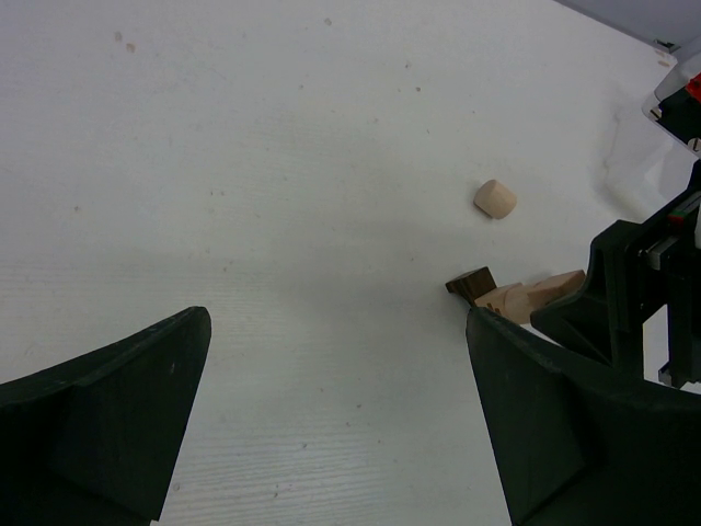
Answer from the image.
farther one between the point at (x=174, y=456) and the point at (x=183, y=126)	point at (x=183, y=126)
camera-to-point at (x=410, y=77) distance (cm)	43.2
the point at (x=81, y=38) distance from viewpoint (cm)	30.4
